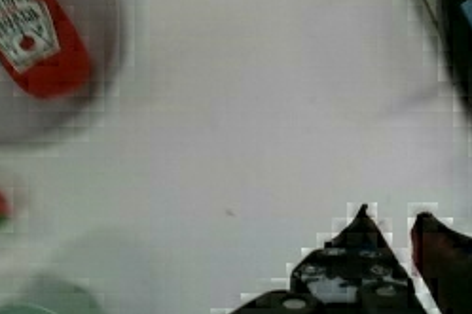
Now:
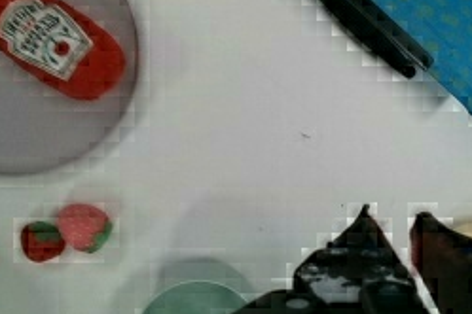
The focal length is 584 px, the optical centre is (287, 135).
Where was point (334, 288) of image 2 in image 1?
on the gripper
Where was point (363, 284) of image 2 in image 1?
on the gripper
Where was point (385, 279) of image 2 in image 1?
on the gripper
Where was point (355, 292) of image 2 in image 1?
on the gripper
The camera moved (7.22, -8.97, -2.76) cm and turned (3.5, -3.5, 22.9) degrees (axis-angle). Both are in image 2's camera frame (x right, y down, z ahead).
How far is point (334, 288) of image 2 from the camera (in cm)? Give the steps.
In image 1: it moves with the camera, so can't triangulate
Depth by eye ≈ 11.6 cm
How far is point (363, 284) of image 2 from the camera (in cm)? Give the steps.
In image 1: it moves with the camera, so can't triangulate
Depth by eye ≈ 11.6 cm
